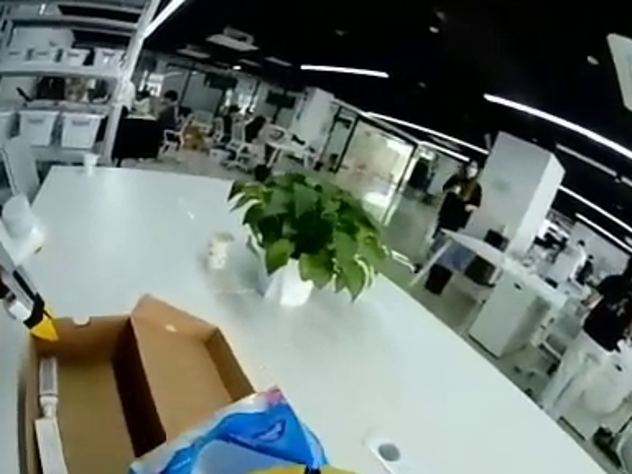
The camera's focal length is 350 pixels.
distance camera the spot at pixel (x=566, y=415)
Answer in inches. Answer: 78.9
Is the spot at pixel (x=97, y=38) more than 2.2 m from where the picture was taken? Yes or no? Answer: Yes
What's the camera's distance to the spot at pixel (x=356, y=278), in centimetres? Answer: 72.9
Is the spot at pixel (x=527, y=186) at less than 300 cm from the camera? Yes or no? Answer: No
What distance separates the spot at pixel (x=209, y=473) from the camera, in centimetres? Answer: 10.3
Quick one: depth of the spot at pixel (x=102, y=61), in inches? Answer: 98.1
